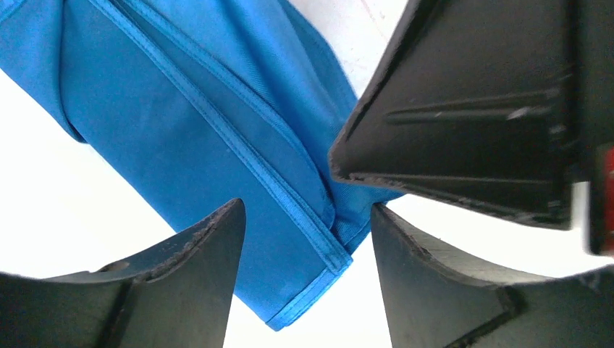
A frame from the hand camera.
Next: the spot at pixel (145, 280) or the spot at pixel (483, 218), which is closer to the camera?
The spot at pixel (145, 280)
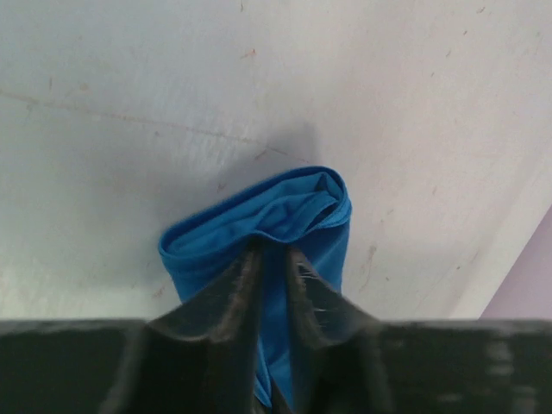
Next: the spot at pixel (352, 130) or the spot at pixel (510, 394), which is closer to the camera?
The spot at pixel (510, 394)
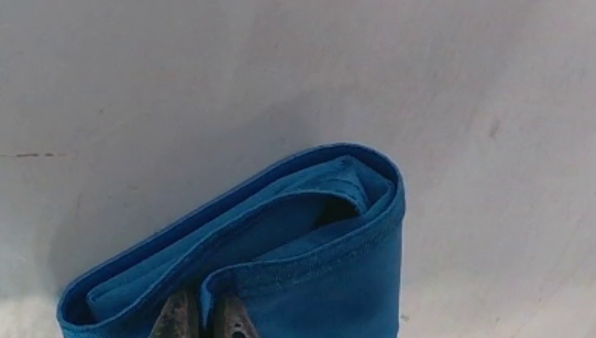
Next: the spot at pixel (76, 70) or the spot at pixel (172, 226), which is closer to the camera?
The spot at pixel (76, 70)
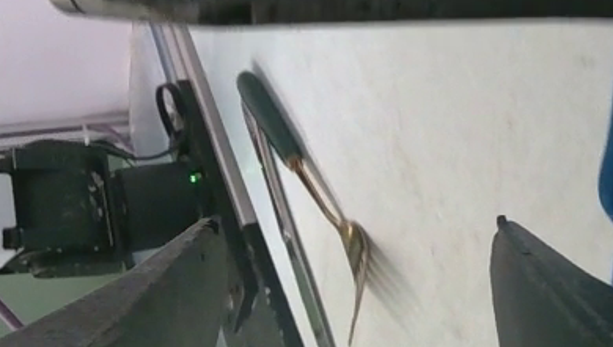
Next: the spot at pixel (63, 87) or the spot at pixel (168, 58), which is closer to the camera?
The spot at pixel (168, 58)
